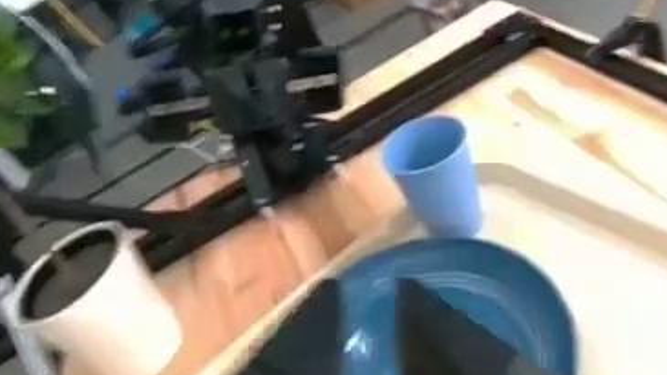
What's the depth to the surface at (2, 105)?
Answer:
0.429 m
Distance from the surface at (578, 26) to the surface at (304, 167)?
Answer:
2.181 m
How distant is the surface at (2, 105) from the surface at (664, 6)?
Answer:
2.601 m
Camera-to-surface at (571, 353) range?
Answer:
0.423 m
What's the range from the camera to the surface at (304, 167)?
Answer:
0.776 m
